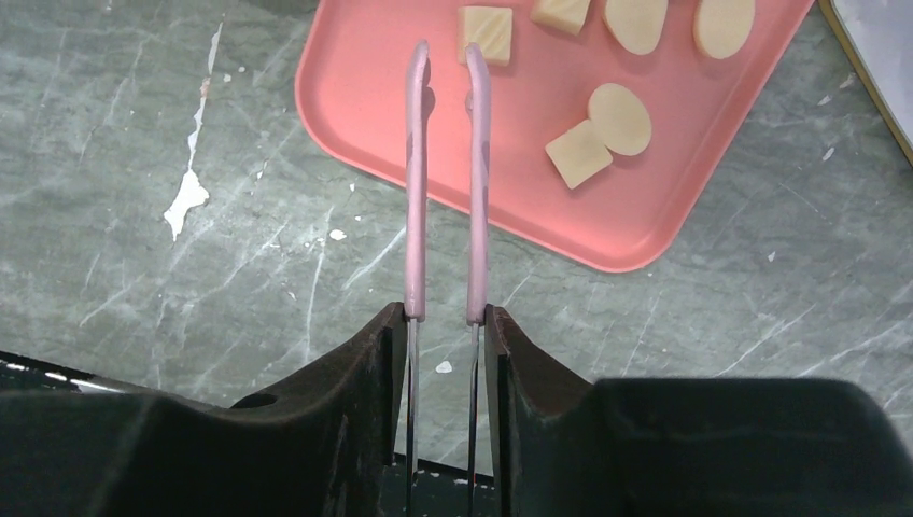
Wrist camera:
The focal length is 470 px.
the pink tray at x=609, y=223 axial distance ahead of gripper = 10.9 cm
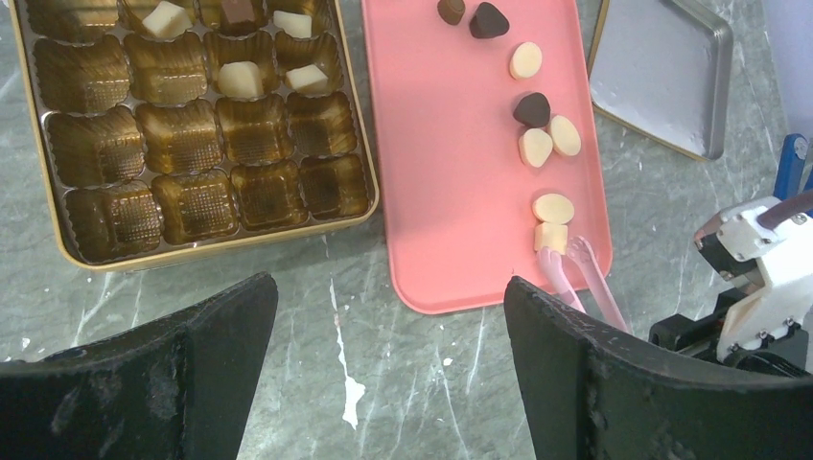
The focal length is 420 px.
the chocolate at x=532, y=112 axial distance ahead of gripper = 24.0 cm
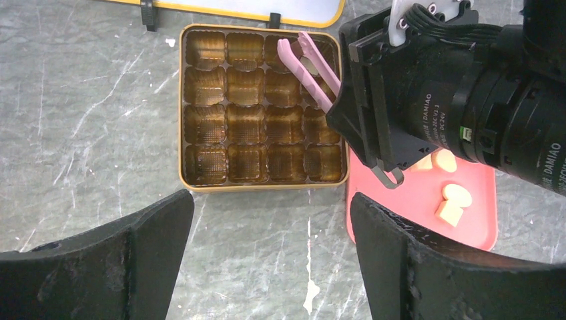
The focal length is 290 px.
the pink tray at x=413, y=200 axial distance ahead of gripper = 12.5 cm
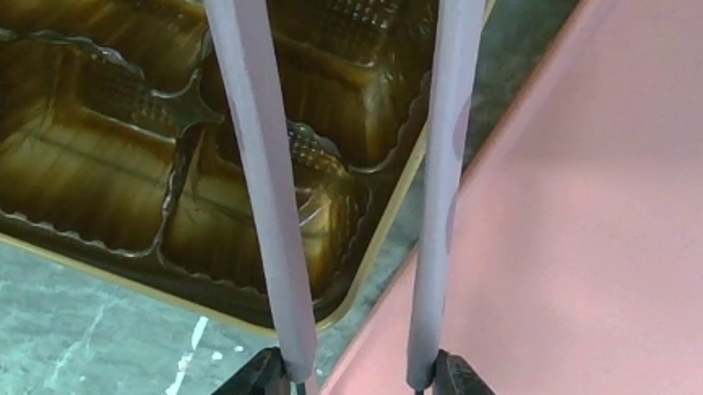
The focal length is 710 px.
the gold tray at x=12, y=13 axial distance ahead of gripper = 4.7 cm
